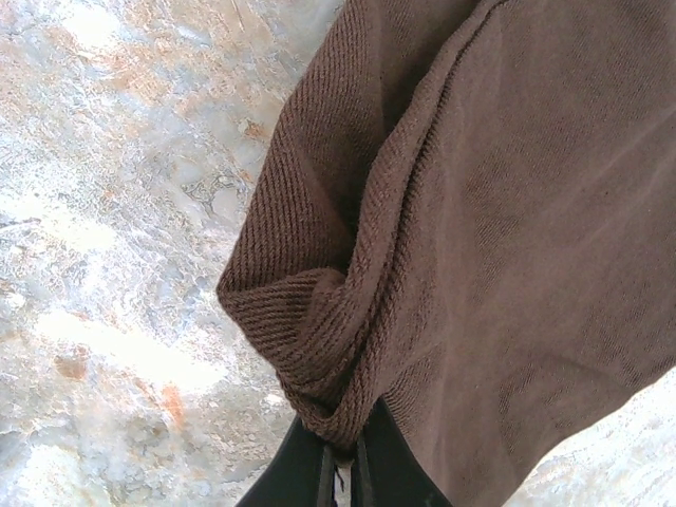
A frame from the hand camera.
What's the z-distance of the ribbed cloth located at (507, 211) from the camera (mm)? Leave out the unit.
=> 184
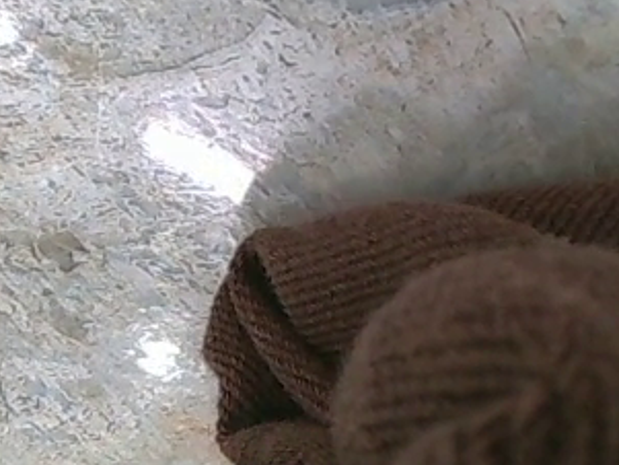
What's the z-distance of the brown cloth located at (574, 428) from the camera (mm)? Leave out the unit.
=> 53
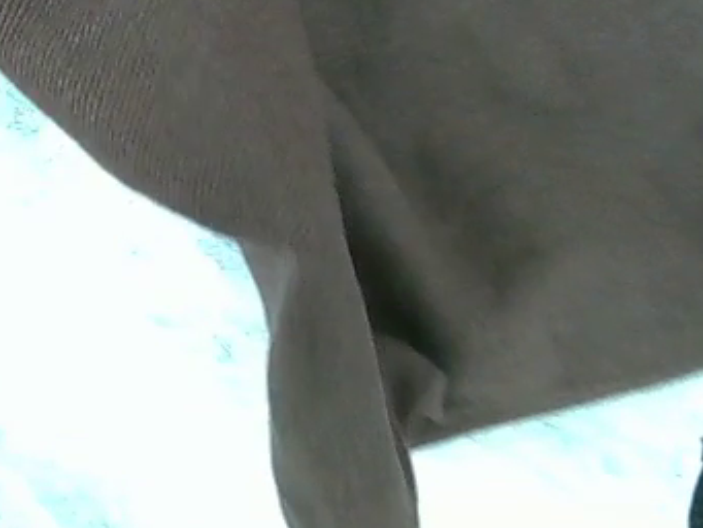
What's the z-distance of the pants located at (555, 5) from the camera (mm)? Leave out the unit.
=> 186
